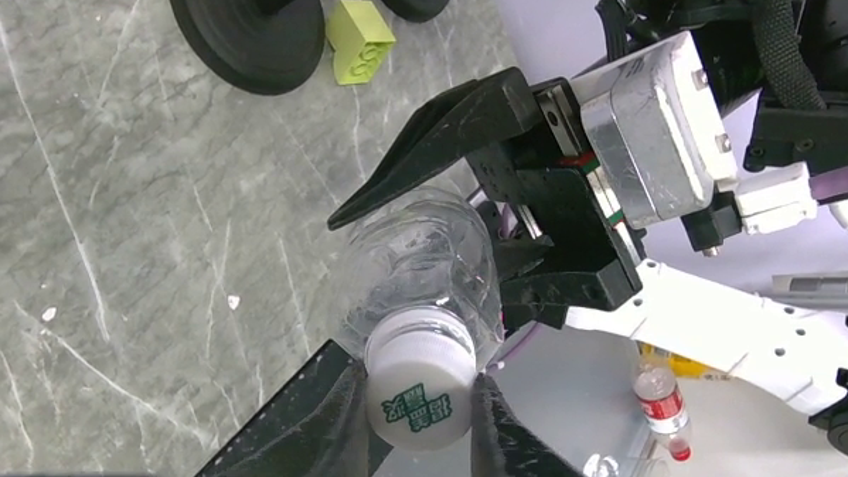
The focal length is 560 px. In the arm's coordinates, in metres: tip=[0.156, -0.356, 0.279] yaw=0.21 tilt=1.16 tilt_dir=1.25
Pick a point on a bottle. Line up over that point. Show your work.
Bottle: pixel (416, 297)
Going straight down, the gripper lands at: (101, 352)
Gap right in the image ≈ 0.012 m
Gap up in the image ≈ 0.024 m
Image right, in the arm's axes = (cos(yaw), sin(yaw)) = (cos(0.21), sin(0.21)) = (0.978, 0.208)
Image up, in the arm's axes = (-sin(yaw), cos(yaw)) = (-0.208, 0.978)
Move = gap right · image right + gap up · image up = 0.012 · (0.978, 0.208) + 0.024 · (-0.208, 0.978) = (0.007, 0.026) m
Target = tip + move = (0.156, -0.356) + (0.007, 0.026) = (0.163, -0.330) m
Length of the move = √(0.007² + 0.026²) = 0.027 m
Lined up to begin with (within 0.02 m)? 0.027 ≥ 0.02, so no
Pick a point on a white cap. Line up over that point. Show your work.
White cap: pixel (419, 354)
Going straight down, the gripper lands at: (101, 352)
Gap right in the image ≈ -0.006 m, ignoring height (the point only appears right of the landing spot because of the viewpoint)
Gap up in the image ≈ 0.007 m
Image right, in the arm's axes = (cos(yaw), sin(yaw)) = (cos(0.21), sin(0.21)) = (0.978, 0.208)
Image up, in the arm's axes = (-sin(yaw), cos(yaw)) = (-0.208, 0.978)
Move = gap right · image right + gap up · image up = -0.006 · (0.978, 0.208) + 0.007 · (-0.208, 0.978) = (-0.007, 0.006) m
Target = tip + move = (0.156, -0.356) + (-0.007, 0.006) = (0.149, -0.350) m
Length of the move = √((-0.007)² + 0.006²) = 0.009 m
Lined up to begin with (within 0.02 m)? 0.009 < 0.02, so yes
